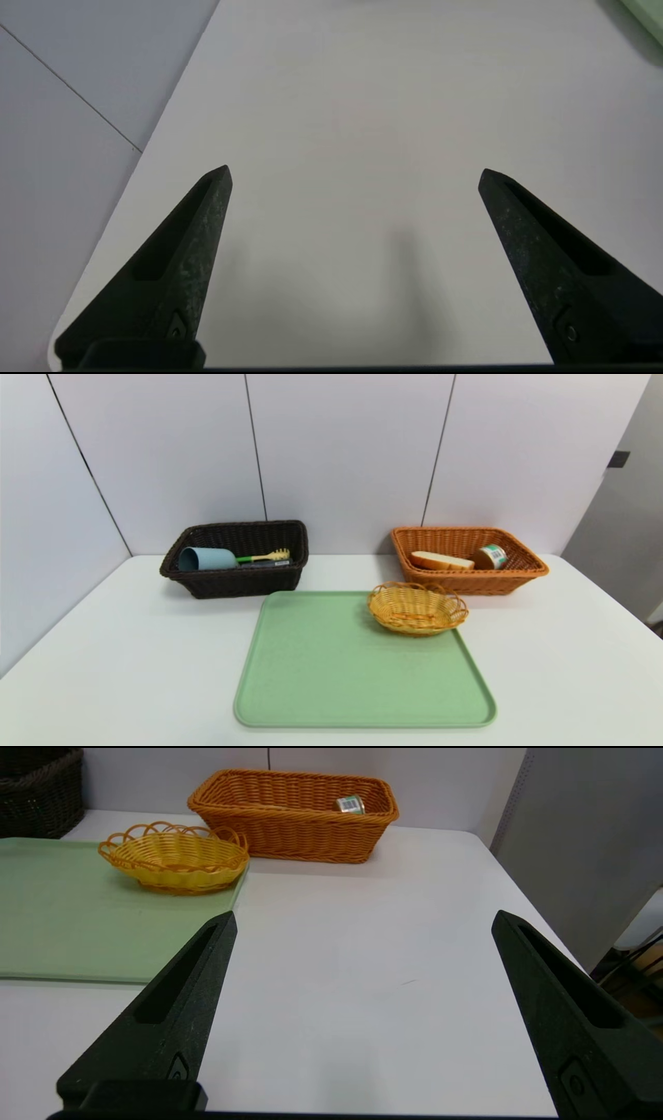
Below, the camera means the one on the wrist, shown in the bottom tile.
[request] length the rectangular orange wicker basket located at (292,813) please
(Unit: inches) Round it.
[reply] 11
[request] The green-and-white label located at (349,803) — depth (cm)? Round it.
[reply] 52
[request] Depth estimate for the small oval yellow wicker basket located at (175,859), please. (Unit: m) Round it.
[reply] 0.46
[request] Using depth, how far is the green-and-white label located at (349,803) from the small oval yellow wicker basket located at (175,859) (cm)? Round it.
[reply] 27
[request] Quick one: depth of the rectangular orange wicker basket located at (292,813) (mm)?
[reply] 438
